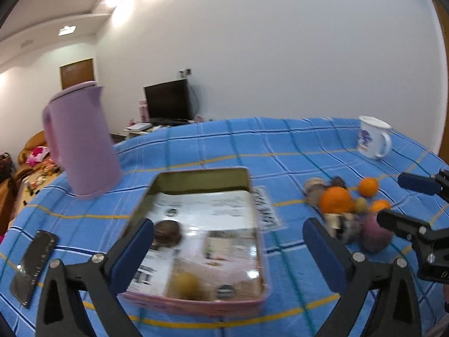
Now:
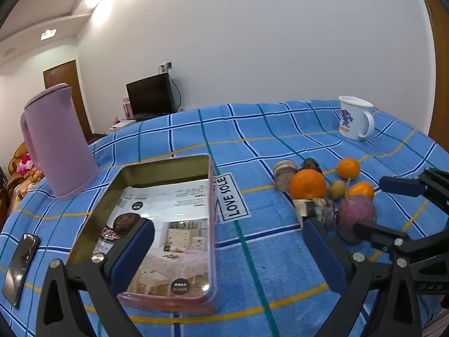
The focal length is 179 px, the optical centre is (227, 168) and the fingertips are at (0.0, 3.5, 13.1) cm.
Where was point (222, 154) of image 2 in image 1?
[253, 167]
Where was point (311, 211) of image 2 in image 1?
[342, 225]
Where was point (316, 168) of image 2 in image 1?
[343, 185]
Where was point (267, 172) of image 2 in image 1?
[297, 187]
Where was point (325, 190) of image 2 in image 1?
[351, 205]
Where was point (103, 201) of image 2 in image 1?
[140, 206]
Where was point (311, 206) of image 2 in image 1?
[342, 220]
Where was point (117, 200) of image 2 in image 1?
[149, 206]
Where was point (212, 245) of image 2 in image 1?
[261, 253]
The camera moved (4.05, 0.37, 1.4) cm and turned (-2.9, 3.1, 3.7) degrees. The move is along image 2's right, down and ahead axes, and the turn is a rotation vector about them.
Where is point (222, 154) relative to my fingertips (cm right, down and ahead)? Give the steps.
Match in image 1: (253, 167)
Lens distortion: small
Without the rotation = (253, 167) rotated by (2.9, -3.1, -3.7) degrees = (243, 157)
Disparity in x = 243 - 222 = 21 px
Pixels from centre = 243 - 227 = 16 px
Depth = (focal length * move right - pixels from centre * move ahead) / disparity = (179 * 4.05 - 16 * 1.4) / 21 = (724.95 - 22.4) / 21 = 702.55 / 21 = 33.5 cm
Right of the camera = (x - centre x) * depth / focal length = (222 - 227) * 33.5 / 179 = -0.9 cm
Down from the camera = (y - centre y) * depth / focal length = (154 - 168) * 33.5 / 179 = -2.6 cm
From the fingertips = (right, down, depth) - fingertips = (-0.9, -2.6, 33.5) - (0.0, 3.5, 13.1) = (-0.9, -6.1, 20.4) cm
If I closed now, would that point be between the fingertips? no
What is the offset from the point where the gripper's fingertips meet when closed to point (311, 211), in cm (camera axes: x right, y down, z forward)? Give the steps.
Match in image 1: (342, 225)
Lens distortion: too large to triangulate
Estimated depth ~ 15.9 cm
Right of the camera ~ 8.2 cm
Down from the camera ~ 4.3 cm
From the fingertips = (right, down, depth) - fingertips = (8.2, 4.3, 15.9) - (0.0, 3.5, 13.1) = (8.2, 0.8, 2.8) cm
If I closed now, would that point be between the fingertips? no
